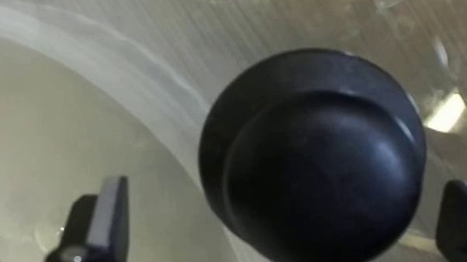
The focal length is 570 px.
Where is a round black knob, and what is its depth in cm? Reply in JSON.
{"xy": [313, 136], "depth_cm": 14.1}
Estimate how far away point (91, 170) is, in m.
0.272
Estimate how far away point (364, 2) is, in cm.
20.2
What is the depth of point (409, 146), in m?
0.142
